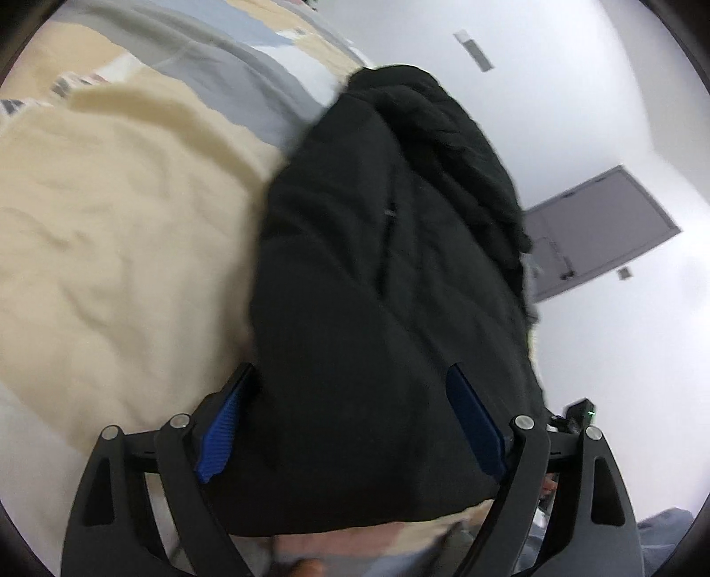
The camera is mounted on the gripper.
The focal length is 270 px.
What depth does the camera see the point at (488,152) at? 33.5 centimeters
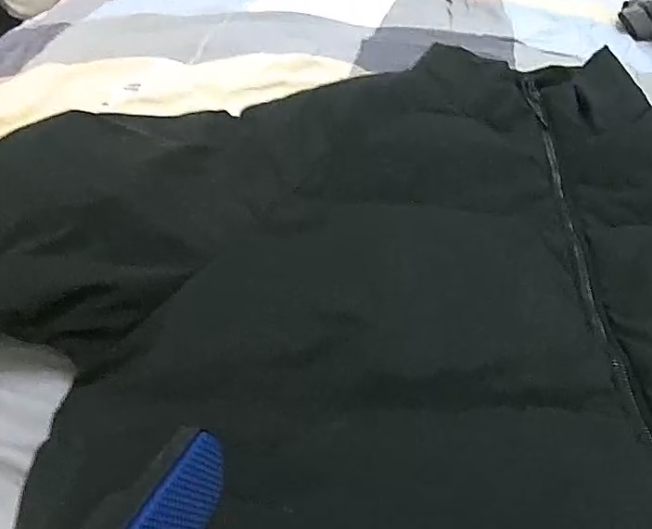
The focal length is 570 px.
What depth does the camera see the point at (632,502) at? 19.4 centimeters
